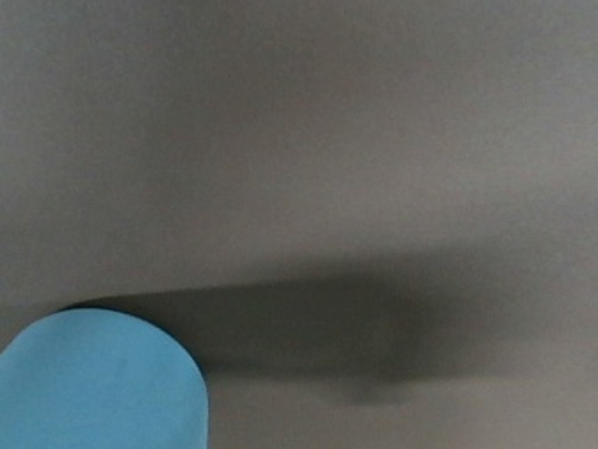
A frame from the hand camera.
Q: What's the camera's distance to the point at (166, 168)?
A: roughly 16.2 centimeters
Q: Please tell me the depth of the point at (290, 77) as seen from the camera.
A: roughly 14.8 centimeters
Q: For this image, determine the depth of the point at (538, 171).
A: roughly 15.6 centimeters
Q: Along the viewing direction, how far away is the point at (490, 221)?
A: roughly 16.4 centimeters
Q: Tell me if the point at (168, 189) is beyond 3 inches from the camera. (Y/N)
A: Y
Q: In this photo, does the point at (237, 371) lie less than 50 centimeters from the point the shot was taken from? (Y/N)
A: Y
